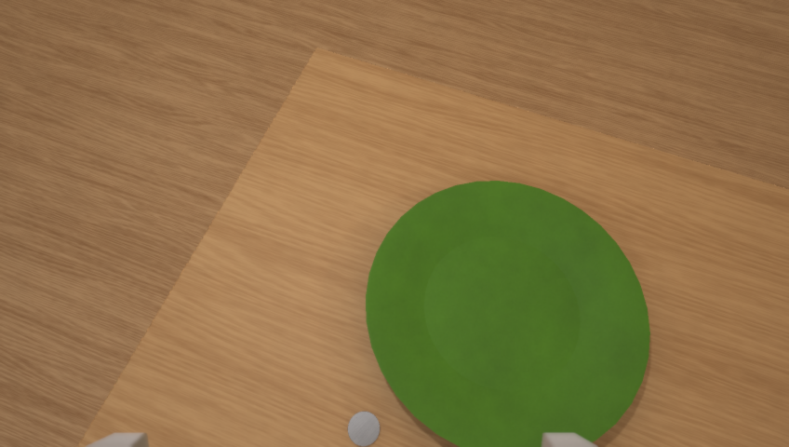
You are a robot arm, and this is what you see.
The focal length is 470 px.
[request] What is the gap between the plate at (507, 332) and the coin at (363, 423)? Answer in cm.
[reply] Roughly 2.9 cm.
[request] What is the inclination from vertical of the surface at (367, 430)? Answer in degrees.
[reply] Roughly 90 degrees.
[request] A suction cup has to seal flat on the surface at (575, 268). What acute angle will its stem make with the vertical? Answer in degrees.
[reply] Roughly 18 degrees.
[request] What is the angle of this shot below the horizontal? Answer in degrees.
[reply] Roughly 64 degrees.
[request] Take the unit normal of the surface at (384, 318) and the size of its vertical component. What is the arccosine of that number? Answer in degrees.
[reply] Roughly 22 degrees.
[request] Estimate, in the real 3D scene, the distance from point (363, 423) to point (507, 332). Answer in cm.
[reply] Roughly 14.2 cm.
